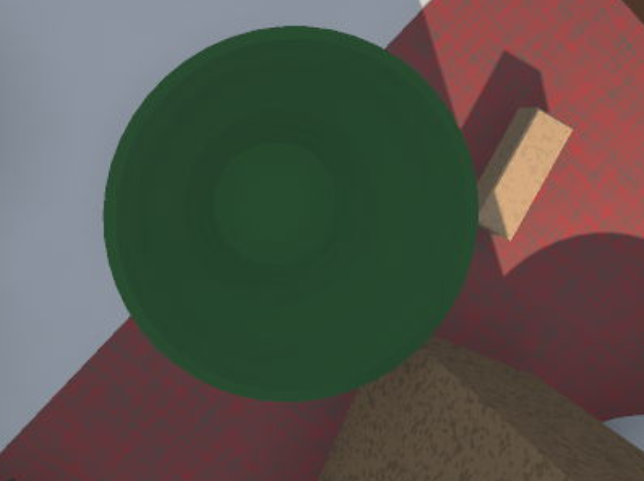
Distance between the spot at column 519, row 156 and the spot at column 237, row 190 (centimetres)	11.7
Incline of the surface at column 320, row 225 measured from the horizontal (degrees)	1
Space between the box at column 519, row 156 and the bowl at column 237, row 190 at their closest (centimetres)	3.1
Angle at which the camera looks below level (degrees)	76
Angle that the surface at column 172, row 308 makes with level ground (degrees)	55
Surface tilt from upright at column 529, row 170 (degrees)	90
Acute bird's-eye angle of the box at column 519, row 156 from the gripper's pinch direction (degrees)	62
